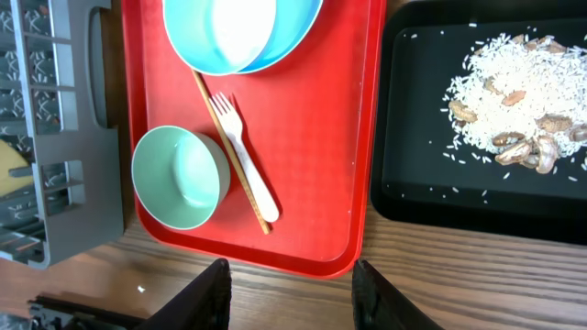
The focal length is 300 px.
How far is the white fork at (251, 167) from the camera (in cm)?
34.8
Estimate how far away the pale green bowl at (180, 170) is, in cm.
35.7
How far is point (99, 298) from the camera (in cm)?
48.7
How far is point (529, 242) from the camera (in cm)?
27.7
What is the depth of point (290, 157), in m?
0.33
